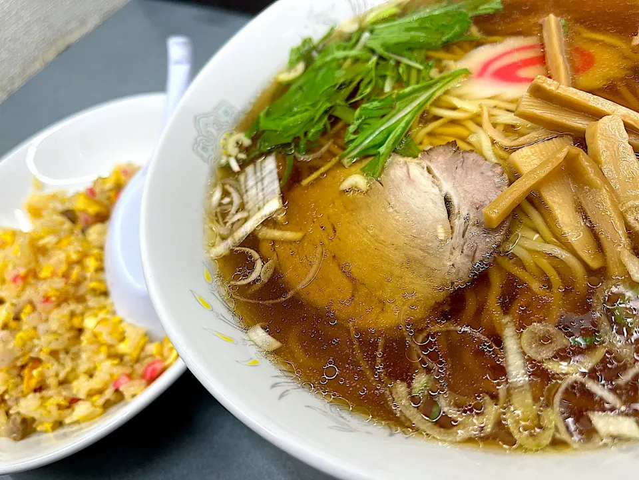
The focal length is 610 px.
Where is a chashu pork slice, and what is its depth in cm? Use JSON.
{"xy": [393, 236], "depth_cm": 19.2}
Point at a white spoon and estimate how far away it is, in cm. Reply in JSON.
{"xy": [130, 206], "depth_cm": 25.7}
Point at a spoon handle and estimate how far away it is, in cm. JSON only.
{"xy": [177, 73], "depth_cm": 27.3}
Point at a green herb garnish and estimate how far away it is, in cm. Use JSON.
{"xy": [391, 121], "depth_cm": 20.8}
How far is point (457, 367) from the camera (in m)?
0.17
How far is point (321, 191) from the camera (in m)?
0.21
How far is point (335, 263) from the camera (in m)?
0.19
